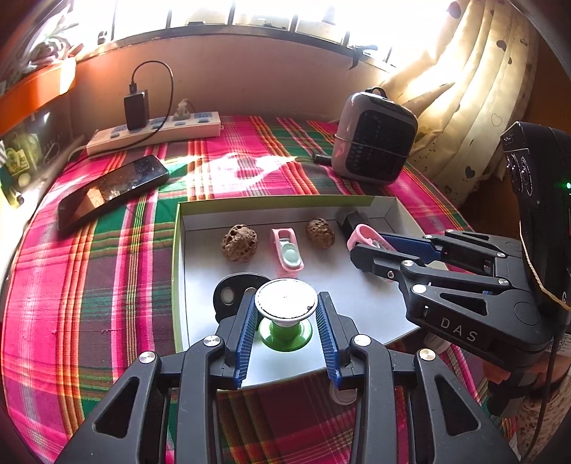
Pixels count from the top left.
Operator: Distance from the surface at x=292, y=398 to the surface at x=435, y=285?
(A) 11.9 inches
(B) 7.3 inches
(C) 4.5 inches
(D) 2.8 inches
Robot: (C)
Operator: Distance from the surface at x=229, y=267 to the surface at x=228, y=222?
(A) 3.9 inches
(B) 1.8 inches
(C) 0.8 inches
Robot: (B)
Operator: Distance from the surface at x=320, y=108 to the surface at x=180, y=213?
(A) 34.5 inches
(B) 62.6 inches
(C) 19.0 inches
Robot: (C)
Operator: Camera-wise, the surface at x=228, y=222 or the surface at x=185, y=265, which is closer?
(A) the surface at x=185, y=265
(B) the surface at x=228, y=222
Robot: (A)
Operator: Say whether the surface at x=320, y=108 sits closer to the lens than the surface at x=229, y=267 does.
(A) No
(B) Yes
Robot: (A)
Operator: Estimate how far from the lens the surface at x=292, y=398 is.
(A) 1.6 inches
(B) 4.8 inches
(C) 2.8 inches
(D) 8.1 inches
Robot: (B)
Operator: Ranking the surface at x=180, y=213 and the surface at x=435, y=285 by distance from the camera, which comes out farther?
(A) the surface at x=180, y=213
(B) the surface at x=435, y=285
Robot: (A)
